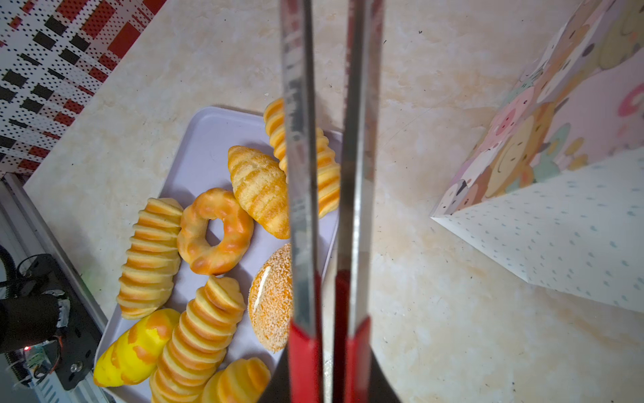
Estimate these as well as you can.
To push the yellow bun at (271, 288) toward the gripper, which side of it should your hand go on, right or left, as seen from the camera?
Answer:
Left
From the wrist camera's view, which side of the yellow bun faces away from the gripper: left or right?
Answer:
Left
